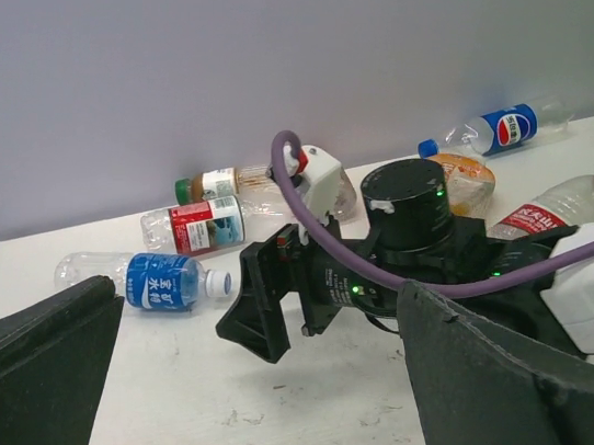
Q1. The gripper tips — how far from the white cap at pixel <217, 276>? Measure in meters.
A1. 0.399m.

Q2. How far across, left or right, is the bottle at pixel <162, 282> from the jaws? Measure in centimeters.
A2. Left 12.0cm.

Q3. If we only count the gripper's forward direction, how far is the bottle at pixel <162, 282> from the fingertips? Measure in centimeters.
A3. 21.4cm.

